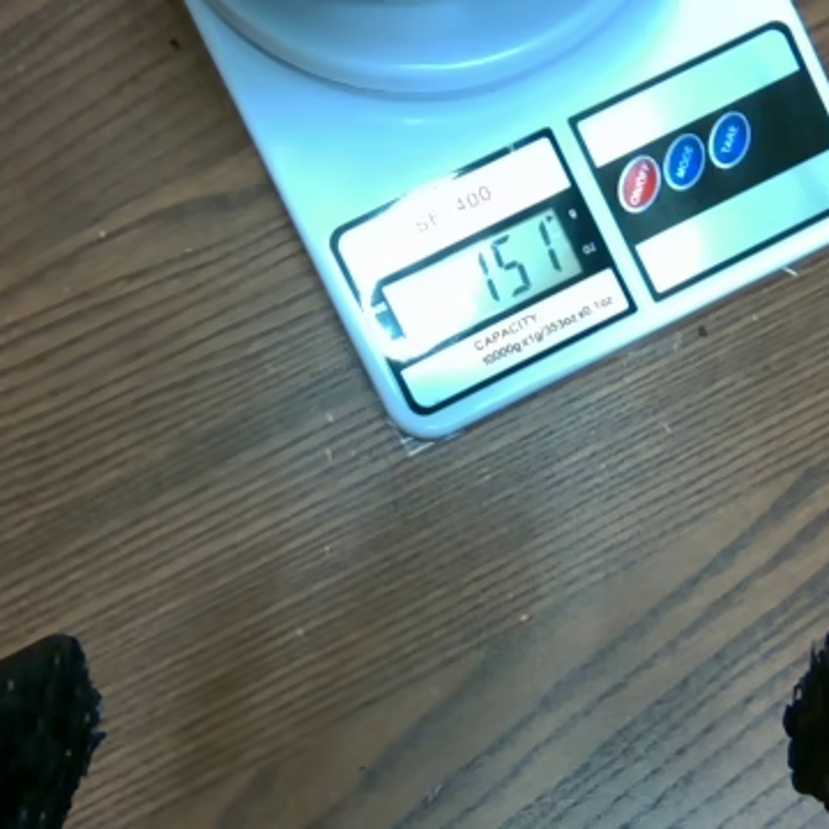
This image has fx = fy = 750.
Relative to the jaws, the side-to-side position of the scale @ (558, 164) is 1.1 inches right.
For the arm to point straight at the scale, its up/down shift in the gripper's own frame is 1.7 inches up.
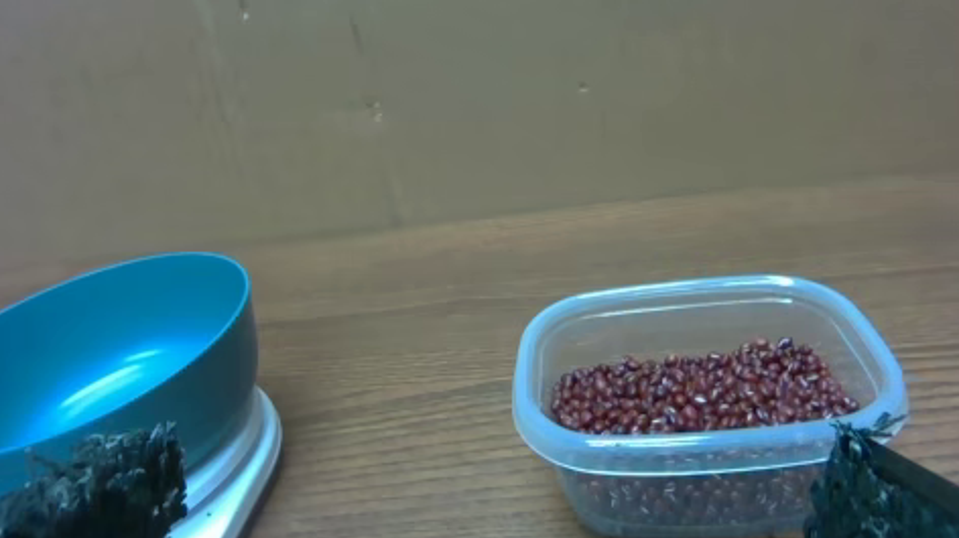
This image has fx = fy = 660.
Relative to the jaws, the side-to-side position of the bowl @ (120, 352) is 9.4 inches left.
